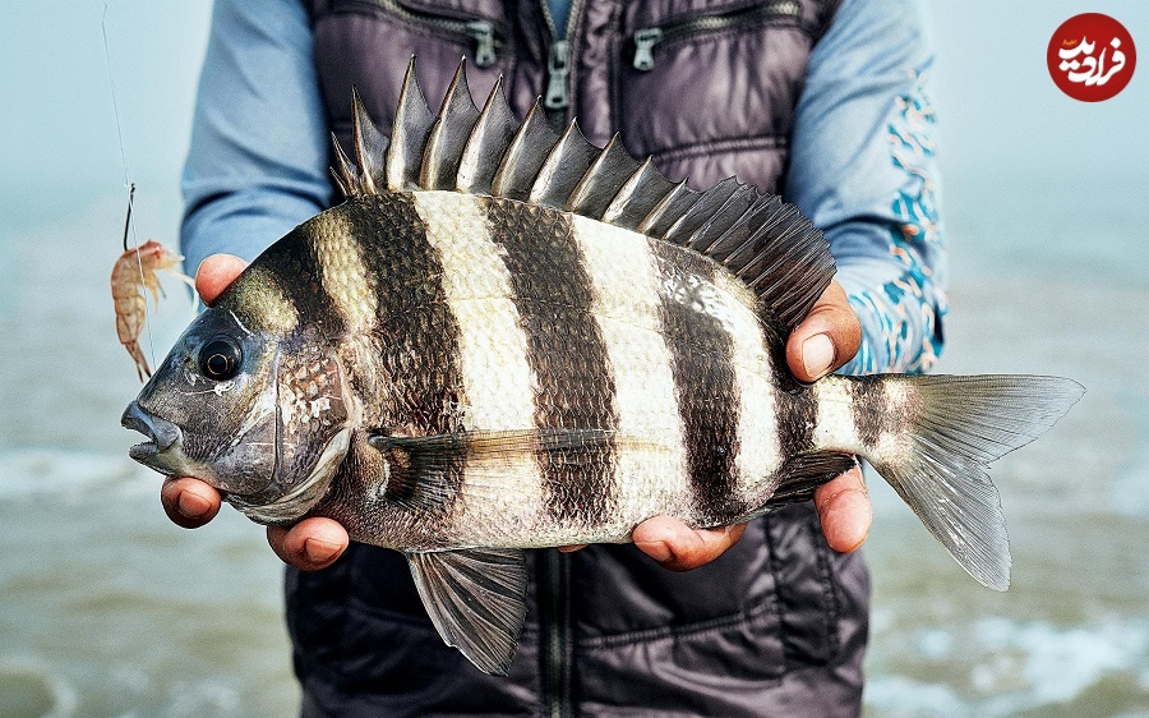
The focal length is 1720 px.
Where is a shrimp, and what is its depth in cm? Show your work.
Pixel: (135, 297)
Endpoints: (139, 380), (150, 239)
Size in the image = √((150 - 139)² + (380 - 239)²) = 141 px
Physical size ≈ 5.3 cm
Depth = focal length · physical size / size in the image = 1720 · 5.3 / 141 = 64.7 cm
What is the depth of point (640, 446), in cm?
51.6
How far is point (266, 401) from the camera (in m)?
0.50
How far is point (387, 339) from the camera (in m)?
0.50
